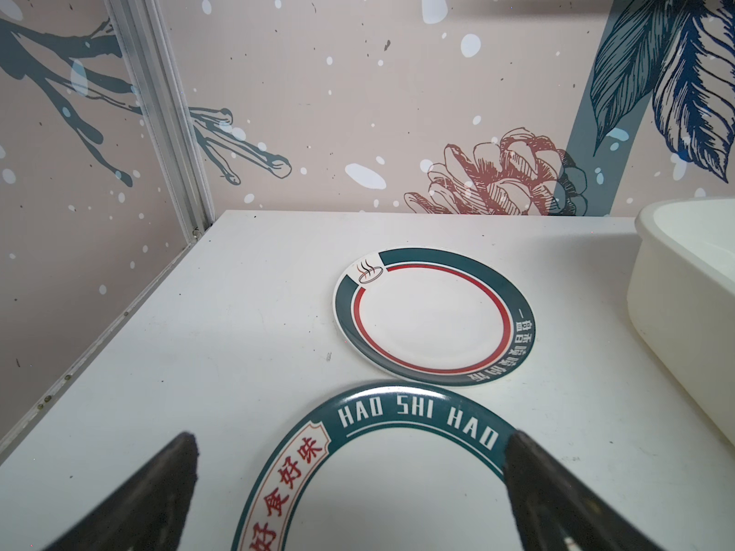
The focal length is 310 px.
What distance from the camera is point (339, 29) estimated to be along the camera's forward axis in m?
0.373

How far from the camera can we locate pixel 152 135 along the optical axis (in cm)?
39.7

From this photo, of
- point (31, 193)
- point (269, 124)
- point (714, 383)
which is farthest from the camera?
point (269, 124)

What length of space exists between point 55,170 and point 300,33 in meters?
0.302

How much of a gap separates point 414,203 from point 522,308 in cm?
24.8

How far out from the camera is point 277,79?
40.0 cm

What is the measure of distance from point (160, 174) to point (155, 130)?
0.055 m

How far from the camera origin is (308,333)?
0.923 feet

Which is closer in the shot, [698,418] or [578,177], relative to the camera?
[698,418]

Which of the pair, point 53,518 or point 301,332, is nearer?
point 53,518

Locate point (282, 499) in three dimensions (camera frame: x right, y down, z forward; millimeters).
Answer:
(-48, 117, 173)

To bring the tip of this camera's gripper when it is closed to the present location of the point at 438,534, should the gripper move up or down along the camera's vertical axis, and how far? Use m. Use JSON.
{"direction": "down", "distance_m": 0.081}

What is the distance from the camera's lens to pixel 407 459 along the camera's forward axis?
7.91 inches

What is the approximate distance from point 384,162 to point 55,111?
14.61 inches

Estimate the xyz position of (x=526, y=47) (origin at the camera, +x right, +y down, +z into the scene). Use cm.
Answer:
(19.3, -26.0, 38.6)

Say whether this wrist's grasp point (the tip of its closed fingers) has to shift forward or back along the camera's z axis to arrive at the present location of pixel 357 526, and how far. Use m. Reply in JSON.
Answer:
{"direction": "forward", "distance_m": 0.078}

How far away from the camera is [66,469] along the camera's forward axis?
7.33 inches

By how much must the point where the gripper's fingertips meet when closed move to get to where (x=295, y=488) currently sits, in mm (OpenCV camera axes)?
(-35, 66, 84)

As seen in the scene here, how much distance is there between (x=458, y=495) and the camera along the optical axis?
186 mm

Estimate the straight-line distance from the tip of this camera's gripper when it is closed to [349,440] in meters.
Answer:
0.120

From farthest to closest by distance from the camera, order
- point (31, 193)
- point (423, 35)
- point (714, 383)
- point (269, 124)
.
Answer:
point (269, 124)
point (423, 35)
point (31, 193)
point (714, 383)

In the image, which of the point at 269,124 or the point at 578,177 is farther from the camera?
the point at 578,177

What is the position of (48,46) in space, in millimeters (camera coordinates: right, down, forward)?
(-299, -200, 266)

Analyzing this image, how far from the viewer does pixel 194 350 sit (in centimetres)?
26.3

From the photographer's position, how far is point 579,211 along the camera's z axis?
48.6cm

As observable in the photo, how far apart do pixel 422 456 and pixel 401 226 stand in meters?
0.295

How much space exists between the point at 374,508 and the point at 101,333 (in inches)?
13.77
